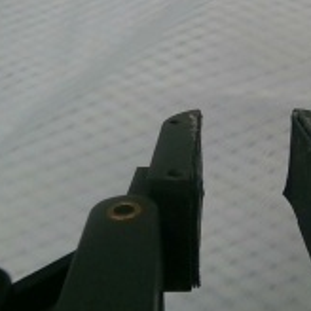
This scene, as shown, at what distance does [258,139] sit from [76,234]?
7.9cm

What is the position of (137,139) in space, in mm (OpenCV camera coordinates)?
(-7, -7, 176)

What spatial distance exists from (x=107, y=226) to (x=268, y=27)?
0.139 meters

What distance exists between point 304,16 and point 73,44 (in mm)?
113

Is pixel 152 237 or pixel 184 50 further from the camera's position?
pixel 184 50

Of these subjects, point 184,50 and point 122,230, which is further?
point 184,50

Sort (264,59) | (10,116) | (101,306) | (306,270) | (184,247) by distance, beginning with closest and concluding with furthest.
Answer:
(101,306)
(184,247)
(306,270)
(264,59)
(10,116)

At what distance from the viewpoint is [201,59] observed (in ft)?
0.594

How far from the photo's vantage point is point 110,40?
0.203m

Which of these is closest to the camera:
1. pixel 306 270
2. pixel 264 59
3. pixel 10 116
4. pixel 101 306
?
pixel 101 306

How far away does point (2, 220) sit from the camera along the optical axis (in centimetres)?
18.2

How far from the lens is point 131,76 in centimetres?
19.0

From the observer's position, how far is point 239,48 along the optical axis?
0.177m

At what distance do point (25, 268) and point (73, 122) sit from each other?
63 mm

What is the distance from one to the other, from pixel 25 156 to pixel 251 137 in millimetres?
99

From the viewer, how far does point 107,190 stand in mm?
171

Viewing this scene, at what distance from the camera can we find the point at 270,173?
0.150 m

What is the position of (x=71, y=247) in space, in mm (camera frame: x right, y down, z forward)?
(-31, 35, 166)

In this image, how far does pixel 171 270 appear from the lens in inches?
3.12

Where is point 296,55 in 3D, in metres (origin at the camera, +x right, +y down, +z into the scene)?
(0.060, -0.042, 0.166)

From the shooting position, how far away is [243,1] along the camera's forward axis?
0.613ft

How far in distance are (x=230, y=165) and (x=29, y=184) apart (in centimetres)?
8.6
